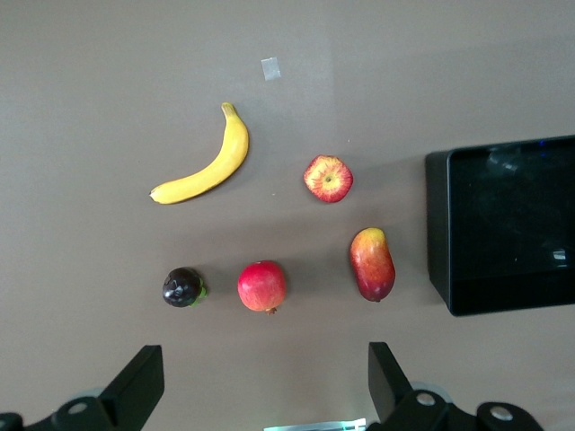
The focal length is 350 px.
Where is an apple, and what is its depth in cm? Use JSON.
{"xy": [328, 179], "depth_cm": 49.9}
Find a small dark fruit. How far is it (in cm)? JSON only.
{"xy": [184, 287], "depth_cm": 54.7}
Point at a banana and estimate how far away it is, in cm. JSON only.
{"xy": [182, 189], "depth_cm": 52.9}
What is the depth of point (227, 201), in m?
0.567
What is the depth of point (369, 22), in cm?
50.8
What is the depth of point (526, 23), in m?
0.510
